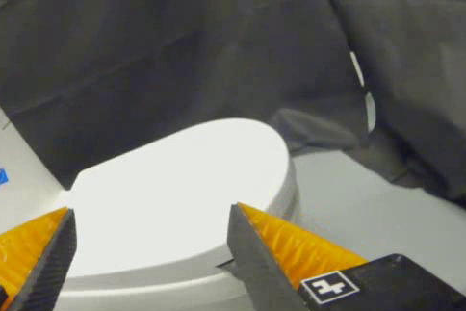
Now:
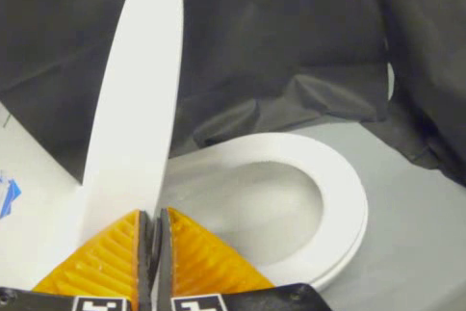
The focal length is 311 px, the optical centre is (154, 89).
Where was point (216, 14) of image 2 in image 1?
[199, 52]
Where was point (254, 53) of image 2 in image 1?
[238, 88]
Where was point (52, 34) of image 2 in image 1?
[57, 67]
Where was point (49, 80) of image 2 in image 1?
[53, 108]
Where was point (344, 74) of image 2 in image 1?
[324, 105]
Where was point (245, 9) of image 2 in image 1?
[227, 47]
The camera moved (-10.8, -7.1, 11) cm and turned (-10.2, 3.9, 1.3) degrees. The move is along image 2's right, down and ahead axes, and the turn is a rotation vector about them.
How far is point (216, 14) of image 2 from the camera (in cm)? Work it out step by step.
Same point in image 1: (199, 52)
Lens distortion: too large to triangulate
Depth by eye ≈ 91.6 cm
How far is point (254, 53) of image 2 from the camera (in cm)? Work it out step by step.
Same point in image 1: (238, 88)
Lens distortion: too large to triangulate
Depth by eye ≈ 100.2 cm
